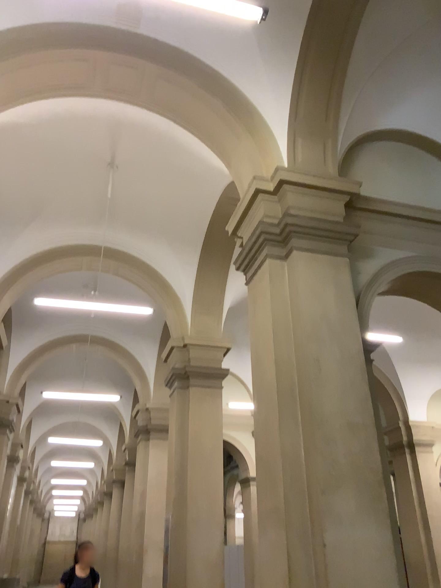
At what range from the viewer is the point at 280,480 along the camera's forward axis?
3629 mm

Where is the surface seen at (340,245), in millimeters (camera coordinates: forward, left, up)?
(4477, -1080, 425)

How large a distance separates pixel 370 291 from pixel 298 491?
196cm

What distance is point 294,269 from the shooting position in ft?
13.8

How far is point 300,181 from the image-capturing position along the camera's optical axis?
15.2ft

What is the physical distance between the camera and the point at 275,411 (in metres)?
3.85

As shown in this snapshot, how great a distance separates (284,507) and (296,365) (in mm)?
1045

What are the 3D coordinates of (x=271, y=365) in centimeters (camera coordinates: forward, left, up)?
(404, -41, -60)

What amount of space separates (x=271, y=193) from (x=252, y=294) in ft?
3.18

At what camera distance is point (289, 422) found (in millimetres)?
3760

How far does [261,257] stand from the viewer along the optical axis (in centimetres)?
453

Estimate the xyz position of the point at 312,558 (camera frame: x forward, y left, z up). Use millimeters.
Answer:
(3330, -616, -1800)

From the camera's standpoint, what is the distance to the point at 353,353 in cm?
402

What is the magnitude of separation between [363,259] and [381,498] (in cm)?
217

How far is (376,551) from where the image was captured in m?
3.28

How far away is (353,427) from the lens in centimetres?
367
